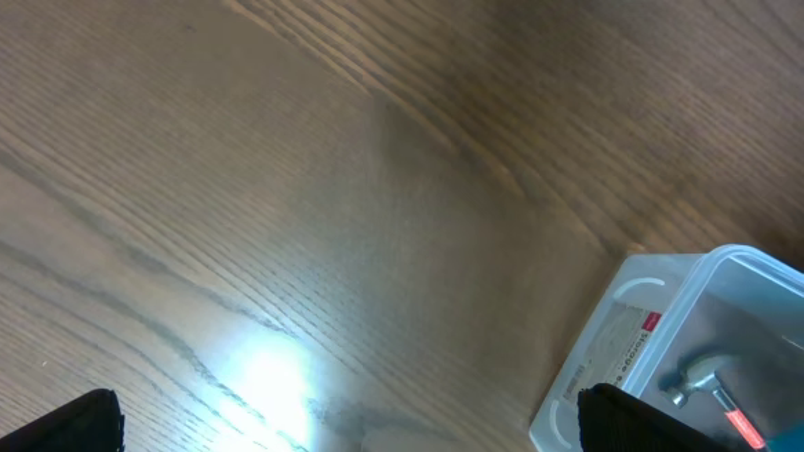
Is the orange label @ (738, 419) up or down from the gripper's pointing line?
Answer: Go down.
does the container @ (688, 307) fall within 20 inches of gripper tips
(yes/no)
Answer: Yes
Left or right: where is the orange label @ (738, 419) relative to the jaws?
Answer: Right, as far as I can tell.
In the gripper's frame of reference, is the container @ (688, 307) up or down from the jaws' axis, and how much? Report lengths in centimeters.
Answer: Move the gripper 6.4 centimeters down.
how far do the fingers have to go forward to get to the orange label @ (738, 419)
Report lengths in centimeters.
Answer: Estimated 17.4 centimeters.
